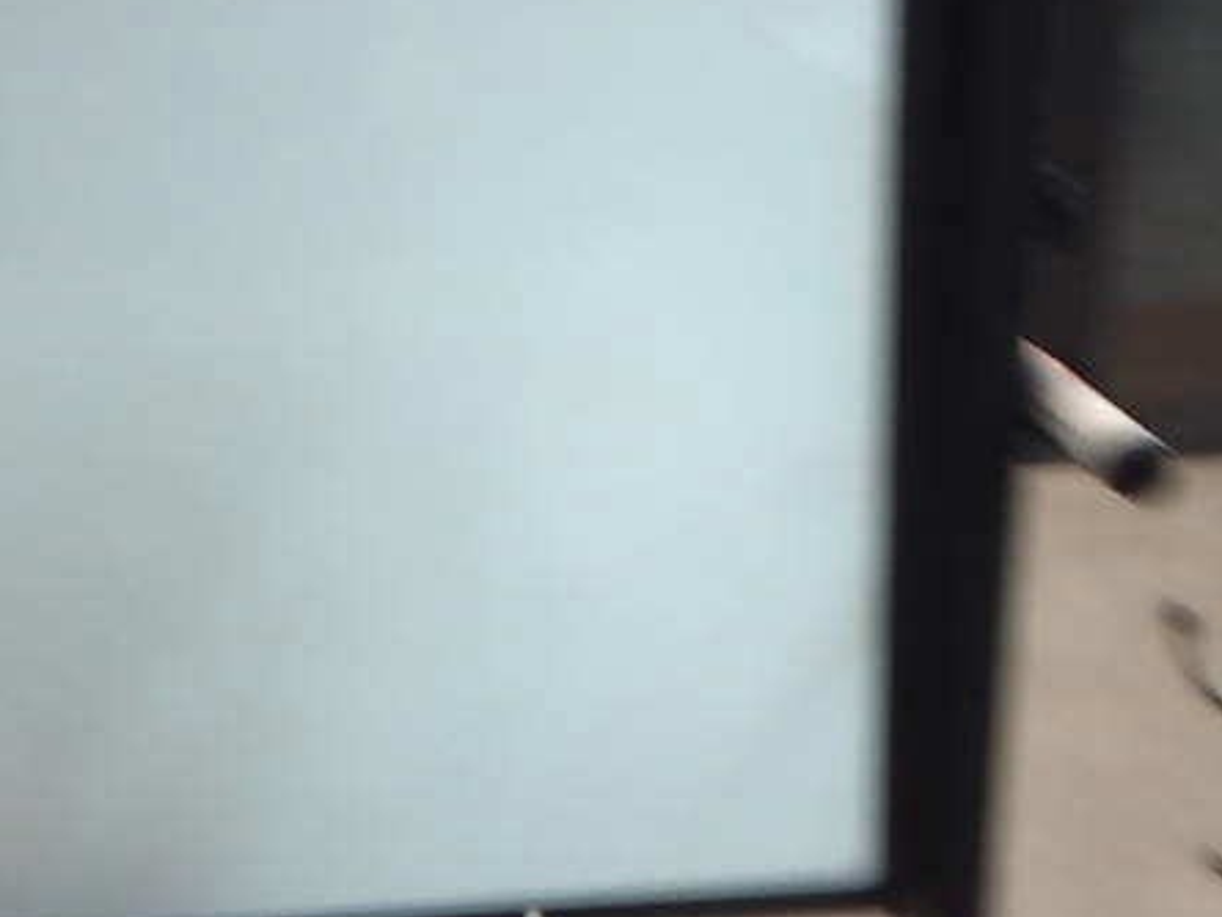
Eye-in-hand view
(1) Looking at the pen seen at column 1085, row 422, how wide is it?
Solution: about 0.6 inches
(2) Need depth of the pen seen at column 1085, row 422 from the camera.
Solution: about 12.0 inches
